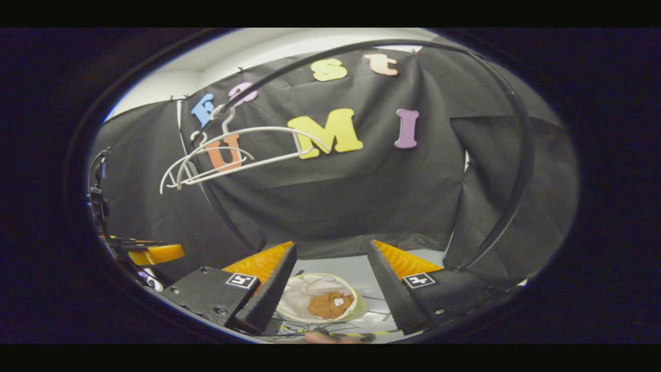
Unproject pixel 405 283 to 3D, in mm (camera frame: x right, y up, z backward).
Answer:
(45, -52, -79)

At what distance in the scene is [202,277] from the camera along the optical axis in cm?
7.0

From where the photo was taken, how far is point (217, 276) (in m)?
0.076

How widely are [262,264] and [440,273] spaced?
120 mm

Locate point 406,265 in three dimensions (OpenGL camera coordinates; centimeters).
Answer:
(5.6, -5.0, -10.2)

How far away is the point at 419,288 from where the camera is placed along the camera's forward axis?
0.224ft

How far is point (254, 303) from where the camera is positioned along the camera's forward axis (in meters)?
0.063

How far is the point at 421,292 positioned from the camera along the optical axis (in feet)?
0.210

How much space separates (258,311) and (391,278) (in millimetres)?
80

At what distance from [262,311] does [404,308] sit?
0.074 m

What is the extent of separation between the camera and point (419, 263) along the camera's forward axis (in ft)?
0.337

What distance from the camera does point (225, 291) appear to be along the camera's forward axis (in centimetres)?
6.4

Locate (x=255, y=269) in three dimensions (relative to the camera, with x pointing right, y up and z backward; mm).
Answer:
(-48, -52, -101)

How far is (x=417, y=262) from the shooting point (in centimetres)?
10.4

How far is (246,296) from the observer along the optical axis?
0.212 ft
